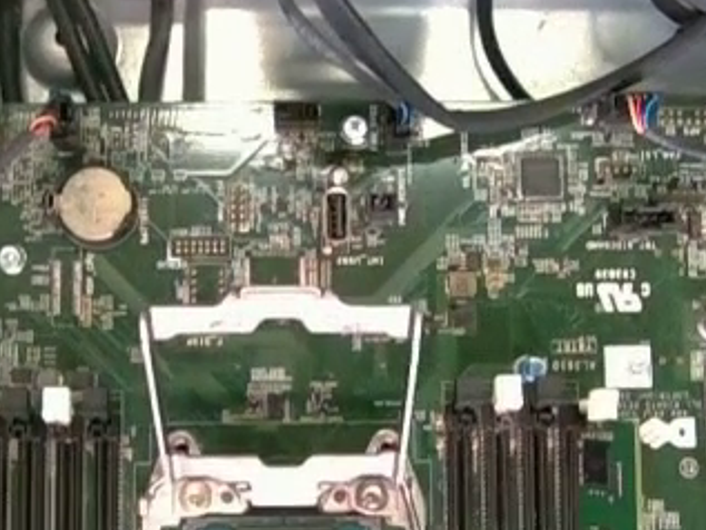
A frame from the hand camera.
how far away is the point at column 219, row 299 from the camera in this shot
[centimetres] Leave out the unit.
24
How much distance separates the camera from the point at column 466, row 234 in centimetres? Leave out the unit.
25
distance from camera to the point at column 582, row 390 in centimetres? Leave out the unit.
24
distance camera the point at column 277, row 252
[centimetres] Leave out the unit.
24
